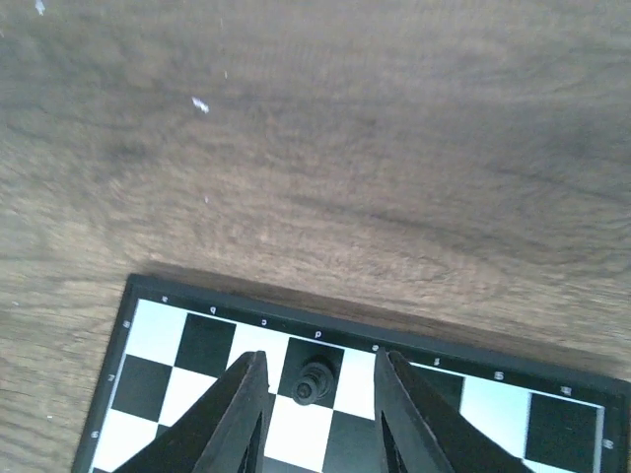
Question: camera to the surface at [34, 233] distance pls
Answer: 27.4 centimeters

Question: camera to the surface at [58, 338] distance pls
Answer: 25.3 centimeters

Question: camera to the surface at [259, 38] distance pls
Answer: 28.1 centimeters

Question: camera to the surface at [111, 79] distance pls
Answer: 29.3 centimeters

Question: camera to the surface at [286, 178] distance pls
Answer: 25.4 centimeters

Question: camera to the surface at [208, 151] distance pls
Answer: 26.7 centimeters

